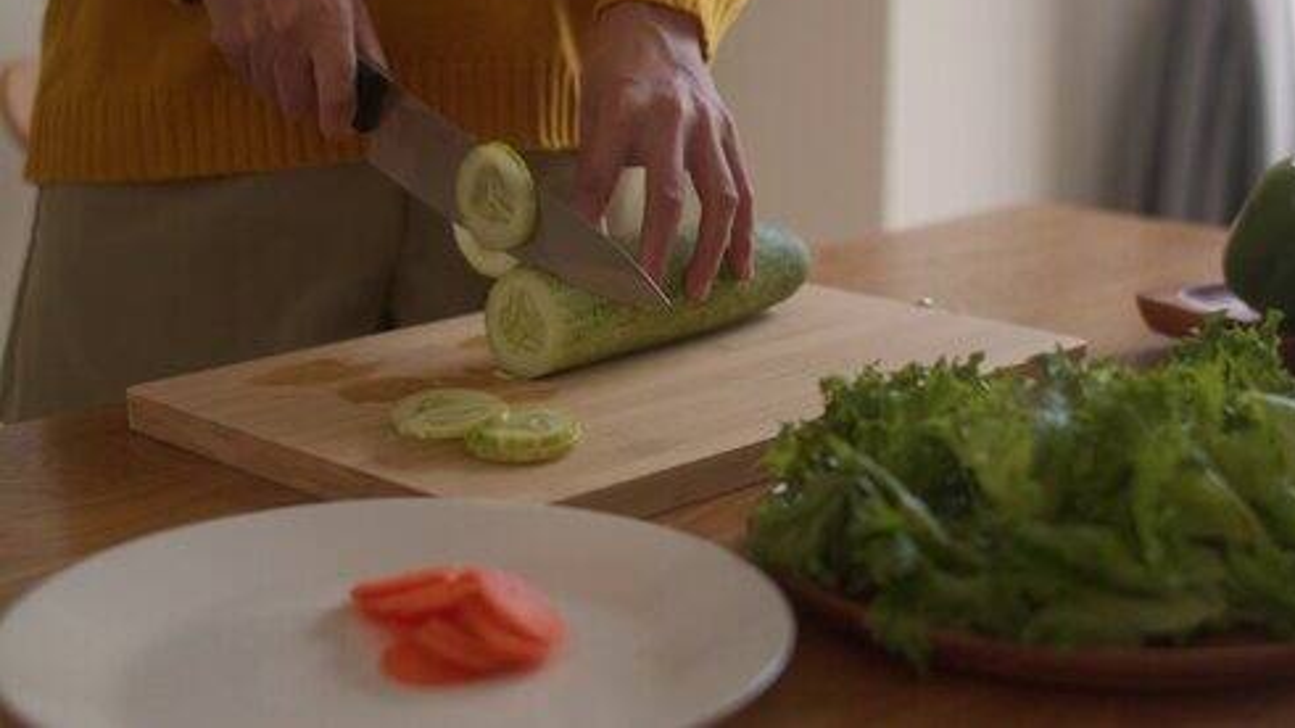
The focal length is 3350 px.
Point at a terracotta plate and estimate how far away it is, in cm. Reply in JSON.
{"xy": [1138, 663], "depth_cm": 124.6}
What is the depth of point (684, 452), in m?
1.486
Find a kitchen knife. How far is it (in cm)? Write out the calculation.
Location: (436, 172)
Endpoints: (354, 88), (668, 304)
Apparent size = sqrt((668 - 354)**2 + (304 - 88)**2) = 381 px
Physical size ~ 18.6 cm
Depth = focal length * physical size / apparent size = 3350 * 18.6 / 381 = 163.5 cm
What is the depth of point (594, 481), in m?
1.448
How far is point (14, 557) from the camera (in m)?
1.383
